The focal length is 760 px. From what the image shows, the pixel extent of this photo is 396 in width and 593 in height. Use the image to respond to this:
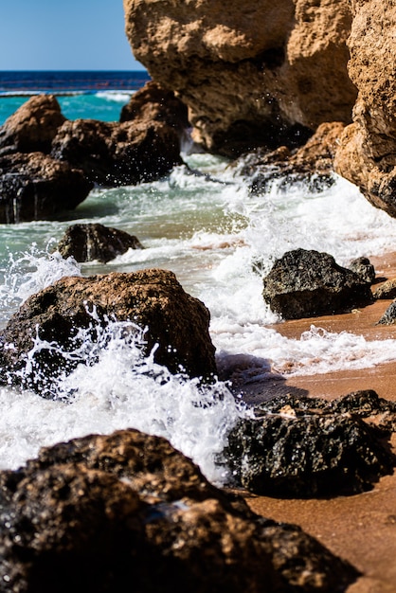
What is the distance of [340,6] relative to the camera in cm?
1159

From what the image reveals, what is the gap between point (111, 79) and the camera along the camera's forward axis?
68250 millimetres

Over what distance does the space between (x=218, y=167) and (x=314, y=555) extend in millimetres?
14352

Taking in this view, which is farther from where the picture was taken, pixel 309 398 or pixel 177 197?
pixel 177 197

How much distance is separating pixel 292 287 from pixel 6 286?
112 inches

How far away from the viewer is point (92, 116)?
3850cm

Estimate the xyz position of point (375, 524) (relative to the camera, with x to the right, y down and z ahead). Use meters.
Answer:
(0.58, 0.74, 2.46)

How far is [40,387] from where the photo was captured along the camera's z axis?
14.0 ft

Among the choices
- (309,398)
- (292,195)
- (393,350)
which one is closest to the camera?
(309,398)

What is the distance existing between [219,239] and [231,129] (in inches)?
311

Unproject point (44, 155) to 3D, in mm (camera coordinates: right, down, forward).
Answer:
(-2663, -2434, 13117)

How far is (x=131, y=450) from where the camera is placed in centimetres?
222

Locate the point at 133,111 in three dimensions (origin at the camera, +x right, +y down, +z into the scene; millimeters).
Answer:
(-1552, -4431, 18141)

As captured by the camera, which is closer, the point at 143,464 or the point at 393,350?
the point at 143,464

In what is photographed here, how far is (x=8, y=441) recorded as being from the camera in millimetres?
3578

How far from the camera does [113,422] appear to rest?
3.54m

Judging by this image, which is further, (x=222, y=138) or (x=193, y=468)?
(x=222, y=138)

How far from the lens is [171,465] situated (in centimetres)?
222

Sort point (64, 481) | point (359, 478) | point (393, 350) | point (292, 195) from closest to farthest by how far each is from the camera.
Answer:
point (64, 481)
point (359, 478)
point (393, 350)
point (292, 195)

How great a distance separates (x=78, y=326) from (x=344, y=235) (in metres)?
4.51

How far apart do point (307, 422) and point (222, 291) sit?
3.46m

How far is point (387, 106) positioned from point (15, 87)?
52064 millimetres

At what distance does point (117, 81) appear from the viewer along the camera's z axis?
60.8 meters
